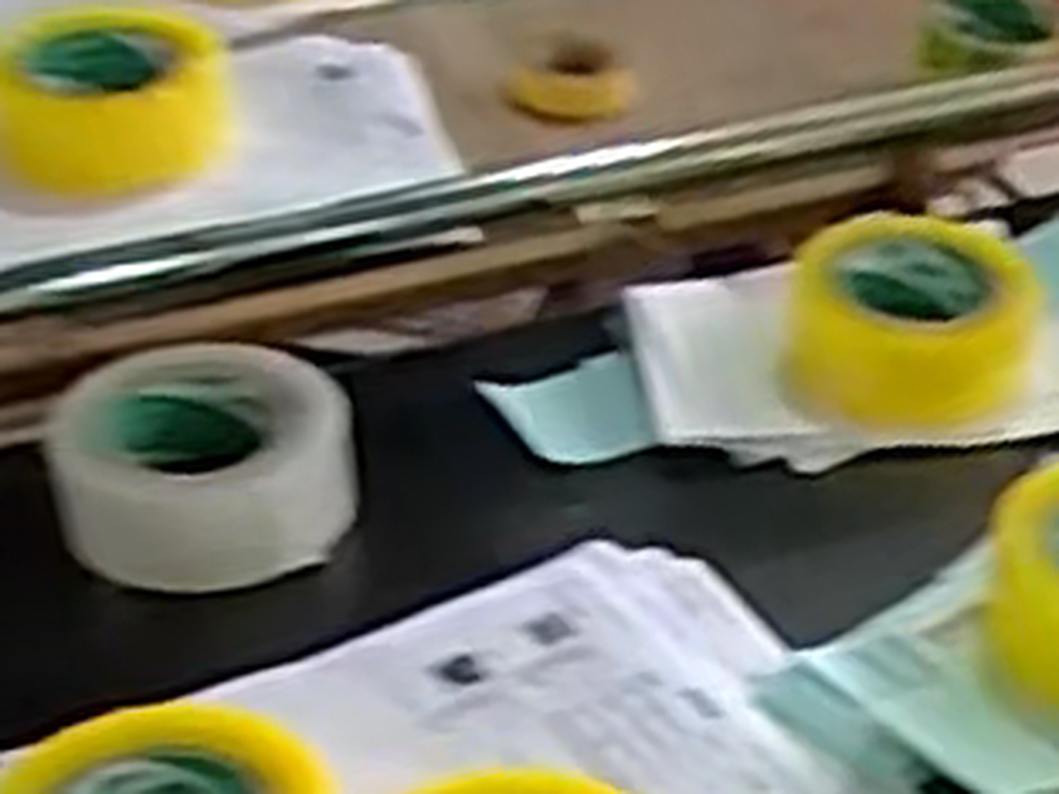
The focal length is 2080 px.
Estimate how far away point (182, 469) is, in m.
0.90
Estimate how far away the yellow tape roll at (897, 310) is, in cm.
105.5
